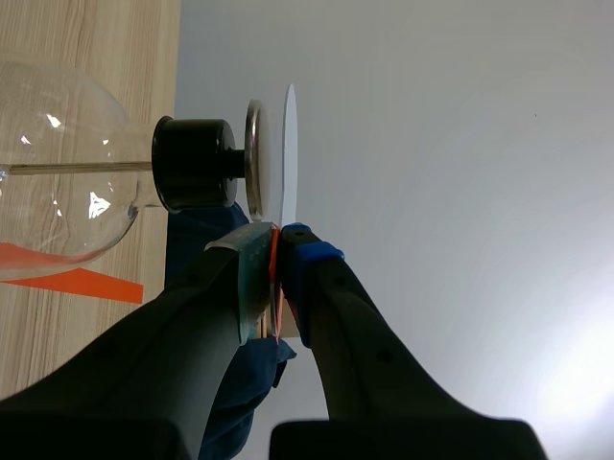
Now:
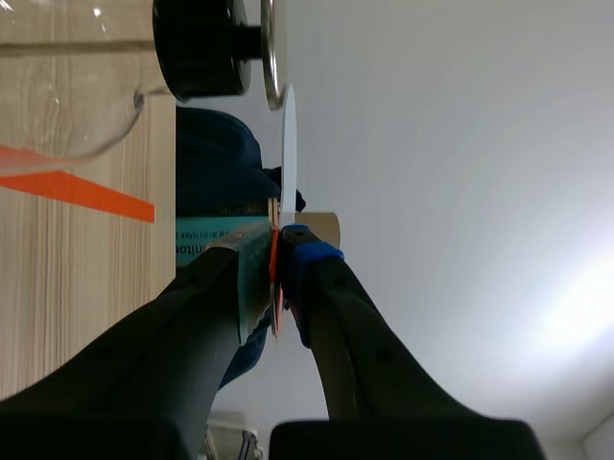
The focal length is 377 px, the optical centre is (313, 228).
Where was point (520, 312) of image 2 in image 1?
[517, 378]
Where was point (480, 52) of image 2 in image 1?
[451, 130]
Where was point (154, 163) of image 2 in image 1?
[145, 245]
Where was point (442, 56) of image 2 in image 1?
[417, 134]
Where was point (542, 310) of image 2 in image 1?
[539, 376]
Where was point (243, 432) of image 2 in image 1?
out of view
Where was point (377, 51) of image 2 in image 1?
[357, 131]
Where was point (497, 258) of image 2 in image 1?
[488, 322]
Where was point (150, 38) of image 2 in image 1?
[148, 161]
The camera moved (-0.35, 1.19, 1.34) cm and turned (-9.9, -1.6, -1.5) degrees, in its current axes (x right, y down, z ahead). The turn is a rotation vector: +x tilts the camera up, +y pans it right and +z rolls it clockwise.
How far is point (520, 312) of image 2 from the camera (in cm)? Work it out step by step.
In image 1: (517, 378)
Lens distortion: small
Corrected for the turn = (517, 378) rotated by (9.9, 1.6, 1.5) degrees = (517, 313)
Parallax in x = 517 - 520 = -3 px, too small to triangulate
Estimated depth ≈ 131.8 cm
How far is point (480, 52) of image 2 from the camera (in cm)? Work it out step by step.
In image 1: (451, 130)
Lens distortion: small
Corrected for the turn = (451, 130) rotated by (9.9, 1.6, 1.5) degrees = (476, 59)
Parallax in y = 59 - 52 = 7 px, too small to triangulate
Estimated depth ≈ 76.8 cm
